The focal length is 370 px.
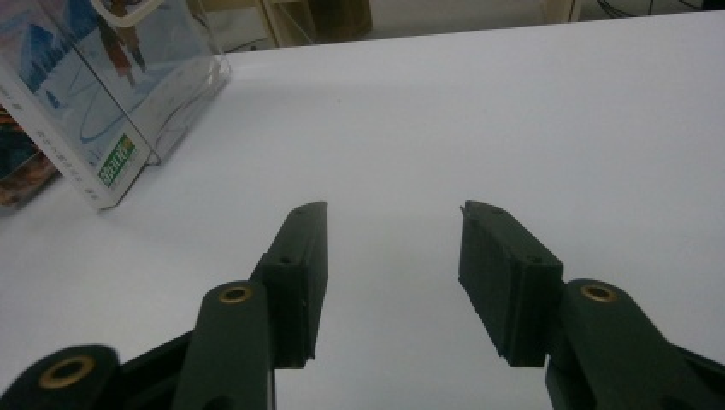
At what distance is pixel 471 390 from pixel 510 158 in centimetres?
14.4

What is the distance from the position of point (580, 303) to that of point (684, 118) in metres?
0.244

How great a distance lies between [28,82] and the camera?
211 millimetres

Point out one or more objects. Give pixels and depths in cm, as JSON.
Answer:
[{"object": "stand", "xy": [185, 94], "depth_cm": 34.6}]

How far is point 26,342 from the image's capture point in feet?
0.694

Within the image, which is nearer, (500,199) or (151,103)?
(500,199)

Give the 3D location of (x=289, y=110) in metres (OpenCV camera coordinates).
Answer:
(-0.063, -0.083, 0.323)

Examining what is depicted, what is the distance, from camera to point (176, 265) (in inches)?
8.97

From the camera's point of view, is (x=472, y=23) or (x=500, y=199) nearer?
(x=500, y=199)

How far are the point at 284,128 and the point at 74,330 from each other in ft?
0.633

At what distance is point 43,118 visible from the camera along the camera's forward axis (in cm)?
22.1

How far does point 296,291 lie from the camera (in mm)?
75

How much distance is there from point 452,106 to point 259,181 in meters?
0.155

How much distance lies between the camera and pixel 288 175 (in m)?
0.265

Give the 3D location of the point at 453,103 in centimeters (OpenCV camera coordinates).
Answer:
(7.1, -7.9, 28.6)

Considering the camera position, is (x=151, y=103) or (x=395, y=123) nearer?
(x=395, y=123)

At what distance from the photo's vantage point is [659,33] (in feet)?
0.981

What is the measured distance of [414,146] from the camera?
26.0 cm
